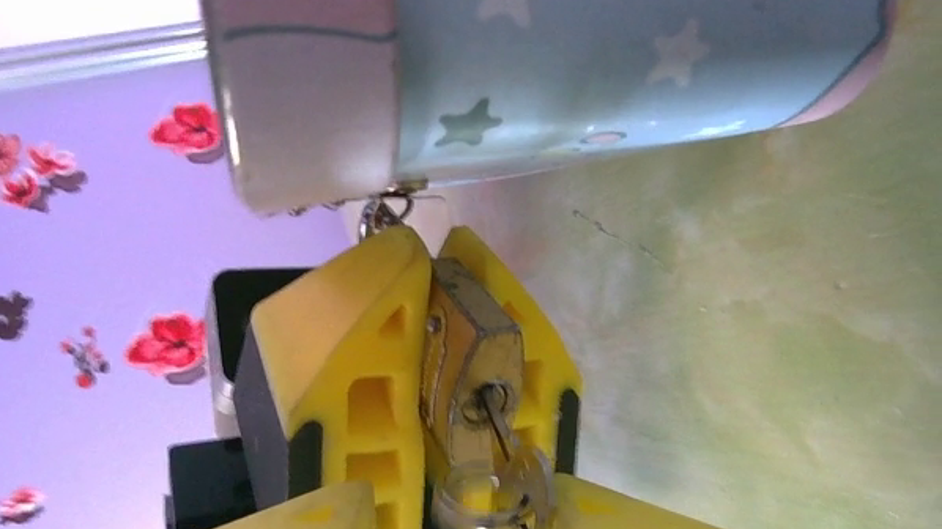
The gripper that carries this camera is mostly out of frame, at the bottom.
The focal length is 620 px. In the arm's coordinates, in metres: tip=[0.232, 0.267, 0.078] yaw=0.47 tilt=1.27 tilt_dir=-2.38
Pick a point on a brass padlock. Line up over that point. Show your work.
Brass padlock: pixel (474, 348)
Spot straight below the gripper: (813, 389)
Error right in the image ~ -0.016 m
Error up in the image ~ 0.015 m
Image right, in the arm's axes = (cos(yaw), sin(yaw)) = (cos(0.47), sin(0.47)) = (0.892, 0.453)
Image up, in the arm's axes = (-sin(yaw), cos(yaw)) = (-0.453, 0.892)
Move = error right * image right + error up * image up = -0.016 * (0.892, 0.453) + 0.015 * (-0.453, 0.892) = (-0.021, 0.006) m
Goal = tip + move = (0.232, 0.267) + (-0.021, 0.006) = (0.211, 0.273) m
Distance to move = sqrt((-0.021)**2 + 0.006**2) = 0.022 m
Already lined up (within 0.02 m)? 0.022 >= 0.02, so no
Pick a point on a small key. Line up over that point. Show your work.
Small key: pixel (503, 443)
Spot straight below the gripper: (813, 389)
Error right in the image ~ -0.007 m
Error up in the image ~ 0.001 m
Image right, in the arm's axes = (cos(yaw), sin(yaw)) = (cos(0.47), sin(0.47)) = (0.892, 0.453)
Image up, in the arm's axes = (-sin(yaw), cos(yaw)) = (-0.453, 0.892)
Move = error right * image right + error up * image up = -0.007 * (0.892, 0.453) + 0.001 * (-0.453, 0.892) = (-0.007, -0.002) m
Goal = tip + move = (0.232, 0.267) + (-0.007, -0.002) = (0.225, 0.265) m
Distance to move = sqrt((-0.007)**2 + (-0.002)**2) = 0.007 m
Already lined up (within 0.02 m)? 0.007 < 0.02, so yes
